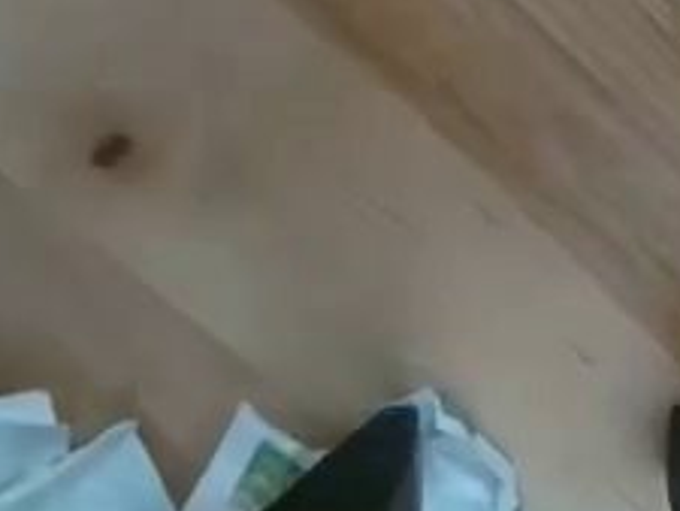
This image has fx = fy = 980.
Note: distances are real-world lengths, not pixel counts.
- The spot at pixel column 273, row 89 from the spot at pixel column 430, row 273, distance?
- ~0.023 m
- How far away from the viewer does the spot at pixel column 273, row 89 sit?
- ~0.090 m
- Not the pixel distance, the real one: how far is the spot at pixel column 122, row 28 from the spot at pixel column 74, row 134?
- ~0.012 m
